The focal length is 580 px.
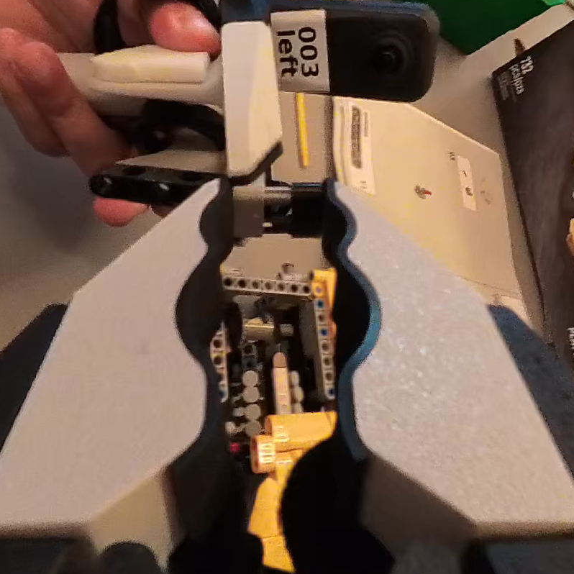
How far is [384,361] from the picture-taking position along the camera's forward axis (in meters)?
0.085

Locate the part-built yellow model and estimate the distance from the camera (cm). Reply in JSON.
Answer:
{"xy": [284, 381], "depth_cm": 29.0}

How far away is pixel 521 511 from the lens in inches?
2.61

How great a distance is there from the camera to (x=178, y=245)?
0.355ft

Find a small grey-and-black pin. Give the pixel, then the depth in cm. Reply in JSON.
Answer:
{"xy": [288, 200], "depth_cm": 14.6}

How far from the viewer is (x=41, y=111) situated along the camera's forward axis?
215mm

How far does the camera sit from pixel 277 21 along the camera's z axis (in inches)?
10.53

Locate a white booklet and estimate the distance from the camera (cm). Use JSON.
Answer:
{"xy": [411, 172], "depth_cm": 47.1}

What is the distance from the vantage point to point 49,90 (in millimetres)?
205

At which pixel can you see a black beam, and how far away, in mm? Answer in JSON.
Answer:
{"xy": [149, 183], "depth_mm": 155}
